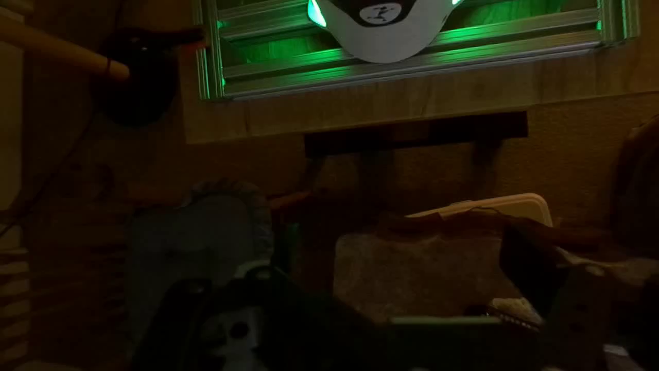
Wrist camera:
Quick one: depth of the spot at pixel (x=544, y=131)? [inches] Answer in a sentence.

The estimated depth of the spot at pixel (x=544, y=131) from the camera is 42.6 inches.

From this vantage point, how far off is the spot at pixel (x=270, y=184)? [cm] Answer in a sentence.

The spot at pixel (x=270, y=184) is at a depth of 129.4 centimetres.

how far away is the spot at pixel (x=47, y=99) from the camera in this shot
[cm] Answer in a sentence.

The depth of the spot at pixel (x=47, y=99) is 157.7 centimetres.

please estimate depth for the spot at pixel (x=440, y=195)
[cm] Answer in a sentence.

The estimated depth of the spot at pixel (x=440, y=195) from the camera is 115.6 centimetres.

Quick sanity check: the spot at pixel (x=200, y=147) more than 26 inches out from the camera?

Yep.

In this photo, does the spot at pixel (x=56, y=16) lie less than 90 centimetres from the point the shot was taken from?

Nope.

